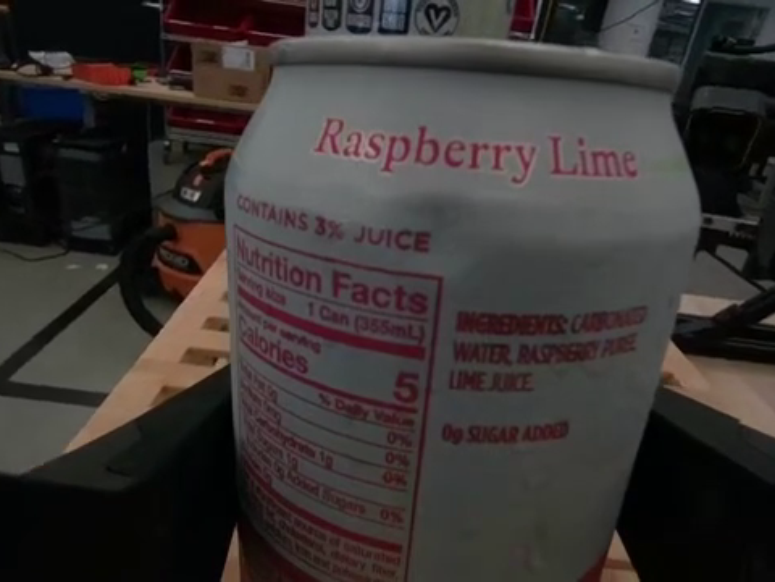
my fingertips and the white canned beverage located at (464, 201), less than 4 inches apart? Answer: Yes
